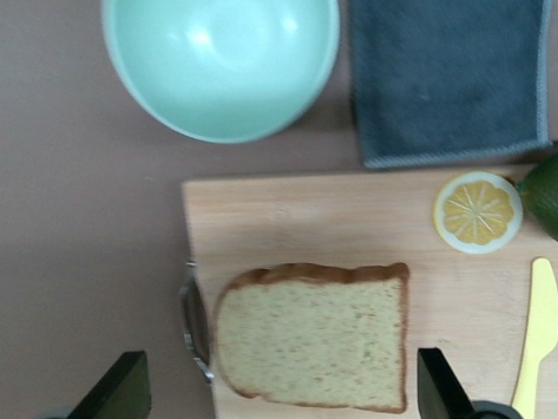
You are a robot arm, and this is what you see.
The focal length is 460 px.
the spot at (485, 70) camera distance = 0.28 metres.
how much farther the spot at (100, 187) is than the spot at (488, 105) = 0.07 metres.
larger camera distance the spot at (369, 8) or the spot at (270, 198) = The spot at (270, 198).
